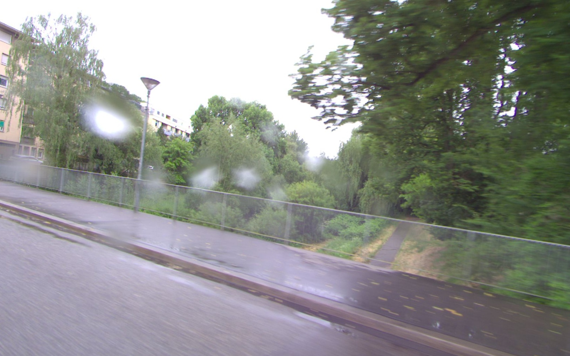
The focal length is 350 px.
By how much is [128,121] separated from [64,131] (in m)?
12.0

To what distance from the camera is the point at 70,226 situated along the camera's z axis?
7864 millimetres

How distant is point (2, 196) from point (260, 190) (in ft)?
145

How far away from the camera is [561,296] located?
5.53 metres

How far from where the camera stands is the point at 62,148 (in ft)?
137

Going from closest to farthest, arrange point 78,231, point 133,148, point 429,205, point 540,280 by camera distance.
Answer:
1. point 540,280
2. point 78,231
3. point 429,205
4. point 133,148

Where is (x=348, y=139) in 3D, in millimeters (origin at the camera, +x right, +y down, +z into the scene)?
(9880, -5810, 53520)

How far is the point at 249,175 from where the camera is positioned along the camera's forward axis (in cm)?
4870

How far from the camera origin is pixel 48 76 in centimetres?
4176

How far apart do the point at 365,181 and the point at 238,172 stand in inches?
866

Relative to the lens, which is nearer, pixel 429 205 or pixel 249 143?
pixel 429 205

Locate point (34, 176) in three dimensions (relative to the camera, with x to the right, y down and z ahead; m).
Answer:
(-11.13, -0.06, 15.54)

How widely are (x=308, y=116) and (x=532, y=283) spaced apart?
5.99m

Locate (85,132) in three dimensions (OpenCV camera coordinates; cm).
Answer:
(-2273, -500, 4000)

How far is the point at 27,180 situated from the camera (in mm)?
15863

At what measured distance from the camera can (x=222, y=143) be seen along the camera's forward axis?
50068mm

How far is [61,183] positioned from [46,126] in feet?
96.9

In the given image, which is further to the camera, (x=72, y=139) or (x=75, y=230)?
(x=72, y=139)

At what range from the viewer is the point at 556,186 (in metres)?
7.56

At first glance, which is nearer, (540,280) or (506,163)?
(540,280)

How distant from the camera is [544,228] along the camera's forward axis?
7.45 metres

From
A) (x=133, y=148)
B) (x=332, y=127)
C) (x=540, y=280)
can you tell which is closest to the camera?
(x=540, y=280)

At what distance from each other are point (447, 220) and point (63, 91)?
3982 centimetres
